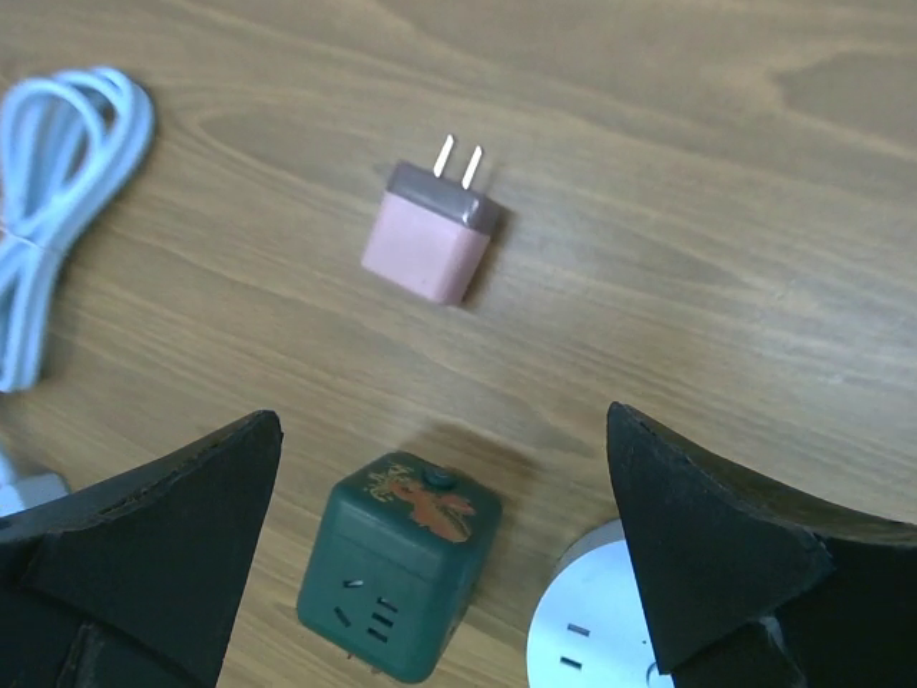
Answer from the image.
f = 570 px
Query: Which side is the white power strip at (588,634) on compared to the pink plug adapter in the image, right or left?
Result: right
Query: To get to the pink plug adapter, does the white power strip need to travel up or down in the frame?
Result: up
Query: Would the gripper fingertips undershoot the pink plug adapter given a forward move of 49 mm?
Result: yes
